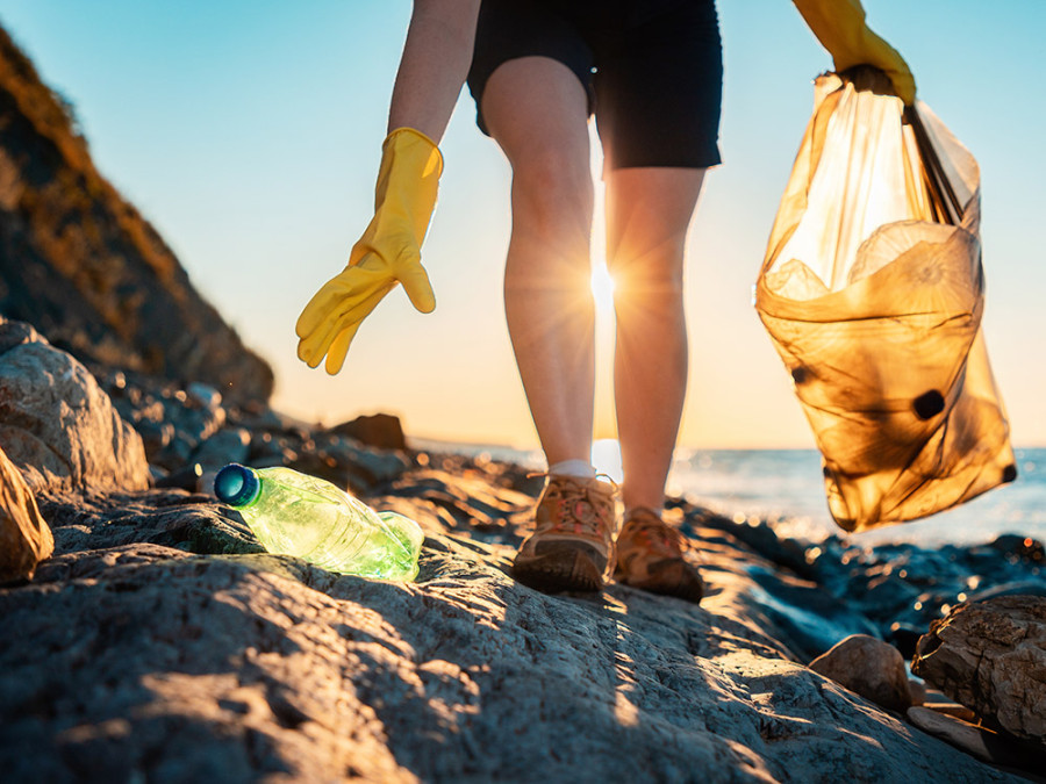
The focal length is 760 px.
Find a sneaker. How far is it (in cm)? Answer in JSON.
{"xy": [568, 537], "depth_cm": 80.3}
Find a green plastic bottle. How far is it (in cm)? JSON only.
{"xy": [321, 522], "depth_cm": 67.9}
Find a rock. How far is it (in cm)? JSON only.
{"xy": [867, 670], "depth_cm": 75.8}
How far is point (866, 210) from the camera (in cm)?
106.8
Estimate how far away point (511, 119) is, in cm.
86.7
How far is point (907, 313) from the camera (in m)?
0.948
